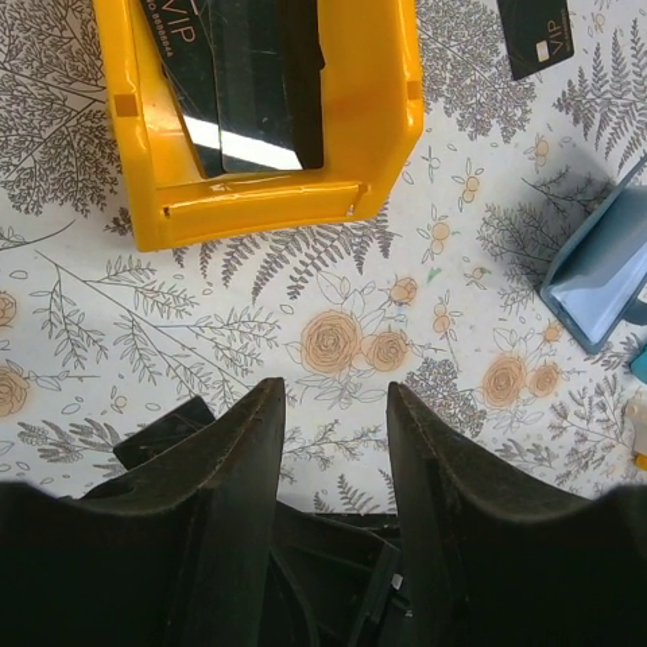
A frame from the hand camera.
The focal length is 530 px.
Query: If the floral cloth @ <64, 337> is the target, which direction of camera turn would worsen the aim, left or right?
Result: right
Query: If I pad the canvas so the floral cloth @ <64, 337> ends up centred, which side needs no padding, left or right?
Result: right
